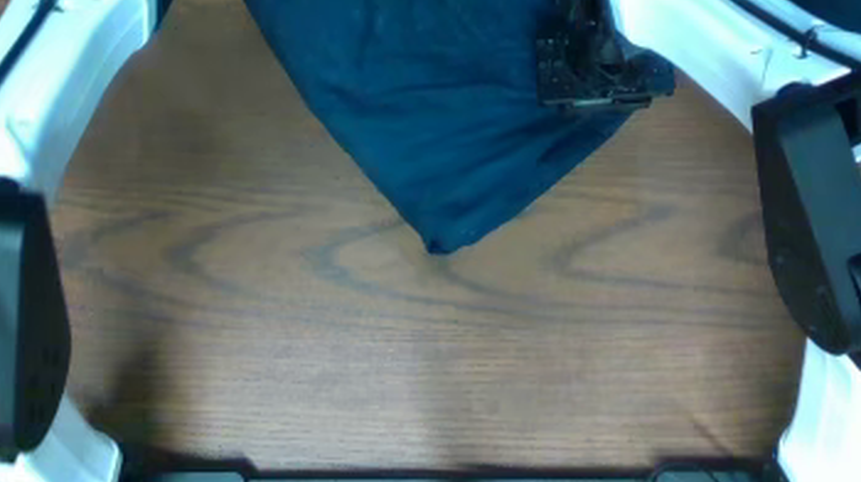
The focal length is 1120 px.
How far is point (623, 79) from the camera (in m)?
0.824
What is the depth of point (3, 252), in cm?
43.8
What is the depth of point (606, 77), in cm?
81.2
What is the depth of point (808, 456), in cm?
65.7
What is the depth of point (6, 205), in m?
0.448
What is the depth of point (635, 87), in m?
0.843
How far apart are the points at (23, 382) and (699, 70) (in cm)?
37.6
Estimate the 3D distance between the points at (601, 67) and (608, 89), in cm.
3.7
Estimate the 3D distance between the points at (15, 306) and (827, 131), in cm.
35.0
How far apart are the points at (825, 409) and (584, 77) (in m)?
0.296
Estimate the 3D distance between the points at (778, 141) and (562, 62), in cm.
36.5
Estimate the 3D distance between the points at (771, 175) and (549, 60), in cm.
35.1
